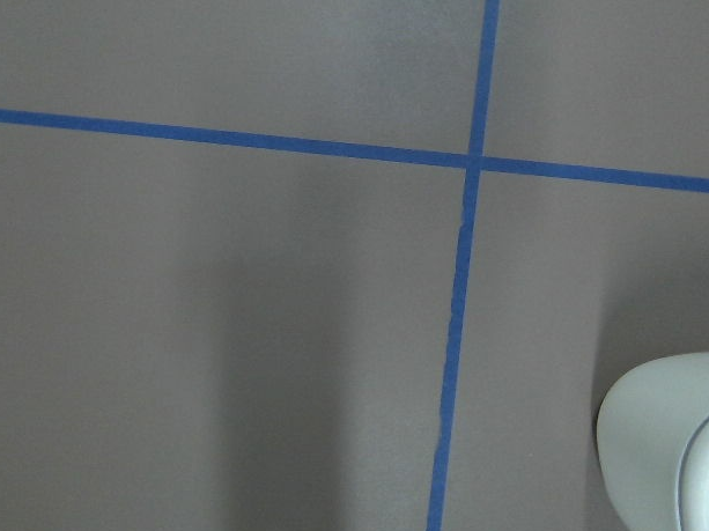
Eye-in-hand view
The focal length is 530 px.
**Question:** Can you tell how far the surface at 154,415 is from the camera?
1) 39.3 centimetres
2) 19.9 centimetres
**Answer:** 1

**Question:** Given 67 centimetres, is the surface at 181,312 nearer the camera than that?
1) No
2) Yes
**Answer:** 2

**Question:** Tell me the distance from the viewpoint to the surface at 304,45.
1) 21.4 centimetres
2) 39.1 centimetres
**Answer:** 2

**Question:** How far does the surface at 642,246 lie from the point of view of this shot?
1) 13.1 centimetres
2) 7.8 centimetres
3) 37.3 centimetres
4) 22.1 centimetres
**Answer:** 3

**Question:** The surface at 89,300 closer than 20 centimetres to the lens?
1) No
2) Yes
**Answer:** 1

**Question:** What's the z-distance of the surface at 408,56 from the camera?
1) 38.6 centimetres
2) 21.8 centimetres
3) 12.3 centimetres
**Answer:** 1

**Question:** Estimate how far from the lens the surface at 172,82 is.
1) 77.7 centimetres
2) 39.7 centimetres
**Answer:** 2

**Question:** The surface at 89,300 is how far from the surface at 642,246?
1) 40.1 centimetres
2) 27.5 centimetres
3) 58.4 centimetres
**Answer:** 1

